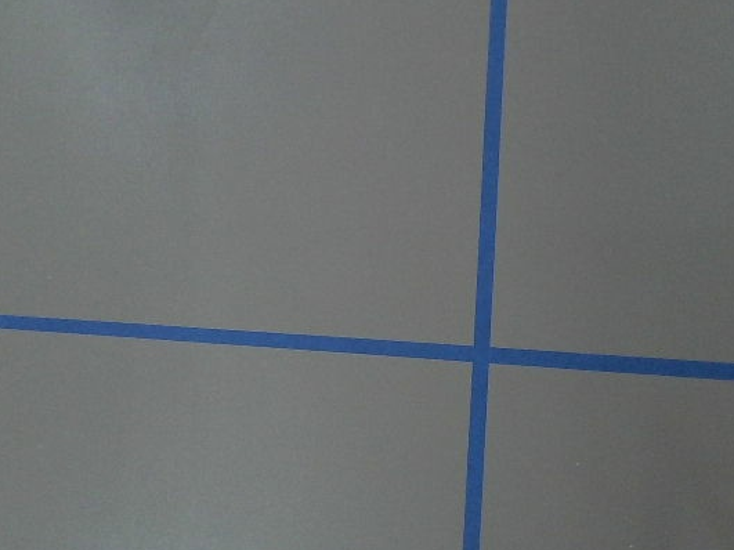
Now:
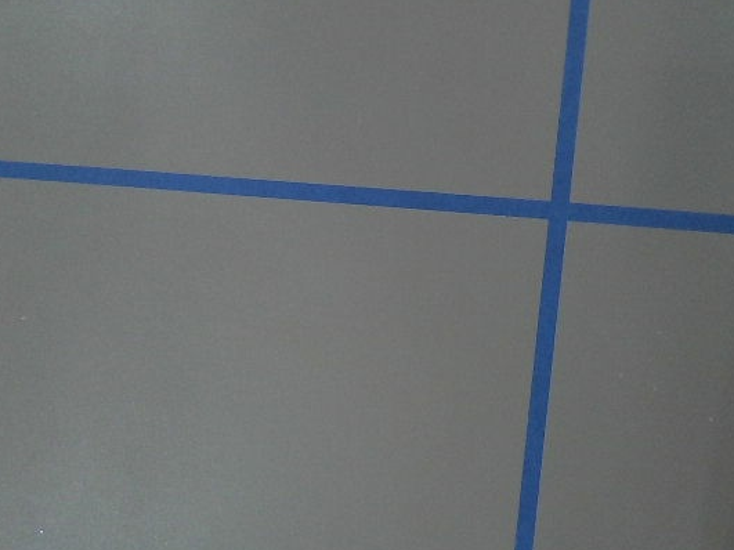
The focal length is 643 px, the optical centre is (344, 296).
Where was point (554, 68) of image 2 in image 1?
[472, 234]
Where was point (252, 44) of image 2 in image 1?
[229, 222]
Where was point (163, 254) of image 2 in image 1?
[162, 392]
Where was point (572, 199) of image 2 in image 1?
[491, 345]
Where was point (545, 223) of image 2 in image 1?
[470, 364]
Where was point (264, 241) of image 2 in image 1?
[241, 381]
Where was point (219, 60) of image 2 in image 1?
[203, 234]
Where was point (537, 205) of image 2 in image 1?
[462, 349]
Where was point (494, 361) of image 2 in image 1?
[433, 485]
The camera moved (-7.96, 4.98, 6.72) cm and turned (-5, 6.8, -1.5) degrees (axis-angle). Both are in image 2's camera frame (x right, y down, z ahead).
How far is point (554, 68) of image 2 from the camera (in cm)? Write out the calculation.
In image 1: (472, 234)
Lens distortion: small
Corrected for the turn = (472, 234) rotated by (5, -6.8, 1.5) degrees = (397, 181)
Parallax in x = 397 - 554 = -157 px
Pixels from centre = 397 - 344 = 53 px
Depth = (focal length * move right - pixels from centre * move ahead) / parallax = (643 * (-7.96) - 53 * 6.72) / (-157) = (-5118.28 - 356.16) / (-157) = -5474.44 / (-157) = 34.9 cm
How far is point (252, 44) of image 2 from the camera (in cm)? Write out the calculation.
In image 1: (229, 222)
Lens distortion: small
Corrected for the turn = (229, 222) rotated by (5, -6.8, 1.5) degrees = (149, 157)
Parallax in y = 157 - 44 = 113 px
Pixels from centre = 157 - 296 = -139 px
Depth = (focal length * move down - pixels from centre * move ahead) / parallax = (643 * 4.98 - (-139) * 6.72) / 113 = (3202.14 - (-934.08)) / 113 = 4136.22 / 113 = 36.6 cm
